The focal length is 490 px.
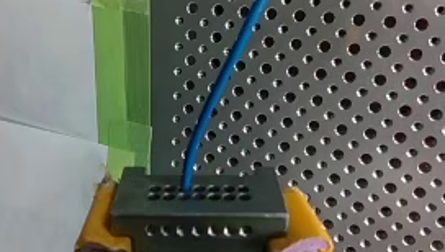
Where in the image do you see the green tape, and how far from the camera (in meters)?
(123,20), 0.391 meters

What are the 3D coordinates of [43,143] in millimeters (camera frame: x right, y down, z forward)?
(-167, 16, 451)

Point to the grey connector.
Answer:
(200,200)

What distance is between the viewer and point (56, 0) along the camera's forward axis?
402 millimetres

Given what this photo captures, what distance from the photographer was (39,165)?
1.514ft

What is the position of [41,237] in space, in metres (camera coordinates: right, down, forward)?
(-0.185, 0.115, 0.493)

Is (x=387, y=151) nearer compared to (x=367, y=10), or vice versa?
(x=367, y=10)

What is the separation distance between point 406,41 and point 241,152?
0.478ft

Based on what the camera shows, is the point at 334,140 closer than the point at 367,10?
No

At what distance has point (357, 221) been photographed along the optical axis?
0.393m

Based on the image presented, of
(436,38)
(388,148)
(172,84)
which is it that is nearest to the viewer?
(436,38)

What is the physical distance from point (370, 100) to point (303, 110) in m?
0.049

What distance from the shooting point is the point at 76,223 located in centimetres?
47.1

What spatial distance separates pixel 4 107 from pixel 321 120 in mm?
289

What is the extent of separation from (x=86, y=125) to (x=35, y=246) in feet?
0.529

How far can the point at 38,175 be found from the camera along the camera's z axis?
0.466 m

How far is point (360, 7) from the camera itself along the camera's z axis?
0.345 metres

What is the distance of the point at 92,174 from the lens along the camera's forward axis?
0.446 meters

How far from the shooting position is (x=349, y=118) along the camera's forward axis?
0.370 metres
